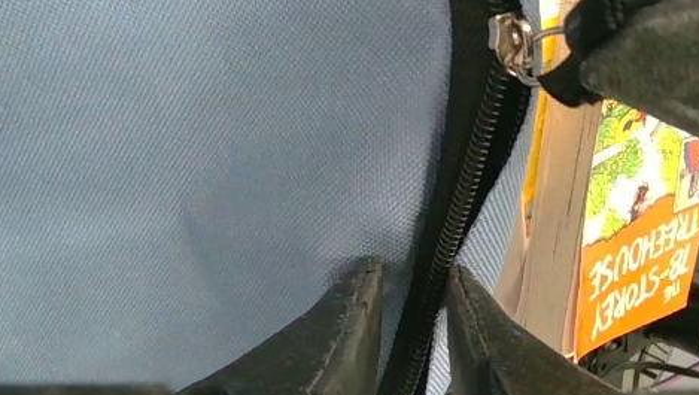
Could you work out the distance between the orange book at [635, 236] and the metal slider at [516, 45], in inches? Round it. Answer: 8
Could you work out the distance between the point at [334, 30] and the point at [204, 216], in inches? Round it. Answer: 2
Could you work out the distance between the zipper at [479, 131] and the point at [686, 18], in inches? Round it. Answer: 3
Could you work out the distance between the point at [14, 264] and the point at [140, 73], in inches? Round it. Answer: 2
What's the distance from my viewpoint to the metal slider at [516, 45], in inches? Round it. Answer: 5
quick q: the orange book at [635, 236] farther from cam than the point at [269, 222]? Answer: Yep.
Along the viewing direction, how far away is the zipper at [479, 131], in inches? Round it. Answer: 6
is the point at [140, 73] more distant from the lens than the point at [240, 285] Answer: Nope.
